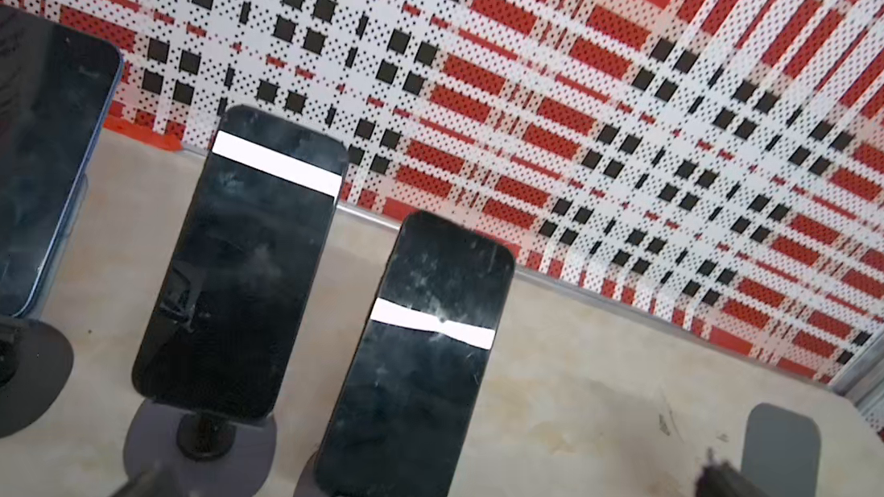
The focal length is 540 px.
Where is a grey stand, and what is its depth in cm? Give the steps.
Location: (217, 453)
Opposite edges: (124, 449), (271, 468)
Apparent size = √((271 - 124)² + (468 - 449)²) = 148 px
Physical size ≈ 8.2 cm
Distance from the camera = focal length × physical size / apparent size = 540 × 8.2 / 148 = 29.9 cm
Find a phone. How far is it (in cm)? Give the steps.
Location: (400, 420)
Opposite edges: (357, 347), (479, 388)
Apparent size = √((479 - 357)² + (388 - 347)²) = 129 px
Physical size ≈ 7.1 cm
Distance from the camera = focal length × physical size / apparent size = 540 × 7.1 / 129 = 29.7 cm
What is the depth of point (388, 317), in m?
0.296
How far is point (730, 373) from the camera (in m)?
0.654
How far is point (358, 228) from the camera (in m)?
0.566
